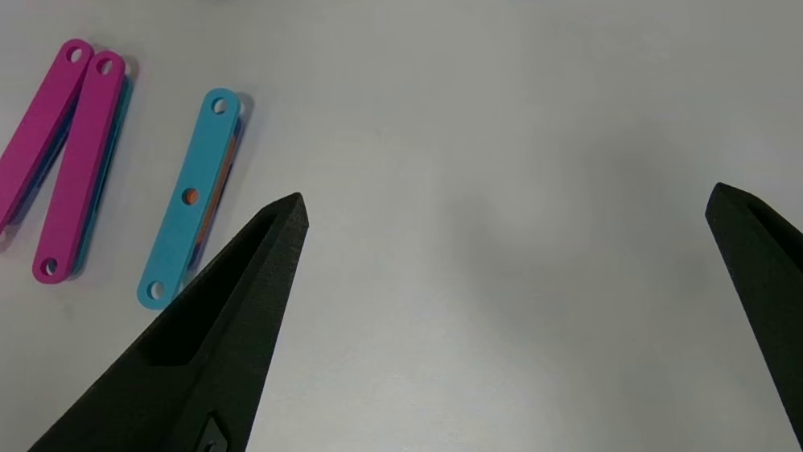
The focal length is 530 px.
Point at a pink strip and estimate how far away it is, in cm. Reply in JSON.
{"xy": [104, 80], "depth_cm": 28.4}
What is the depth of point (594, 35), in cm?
27.7
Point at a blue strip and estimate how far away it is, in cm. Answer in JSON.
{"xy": [171, 253], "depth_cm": 26.4}
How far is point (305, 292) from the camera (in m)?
0.265
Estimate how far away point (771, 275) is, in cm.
9.7
